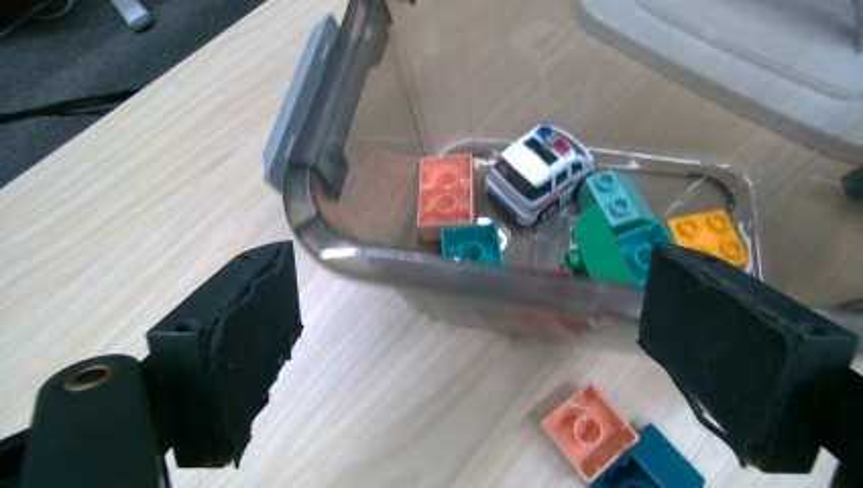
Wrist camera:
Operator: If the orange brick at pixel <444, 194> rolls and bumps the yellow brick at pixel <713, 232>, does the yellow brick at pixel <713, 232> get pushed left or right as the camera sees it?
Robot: Right.
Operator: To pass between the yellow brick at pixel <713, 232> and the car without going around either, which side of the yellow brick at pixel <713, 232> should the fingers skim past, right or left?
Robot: Left.
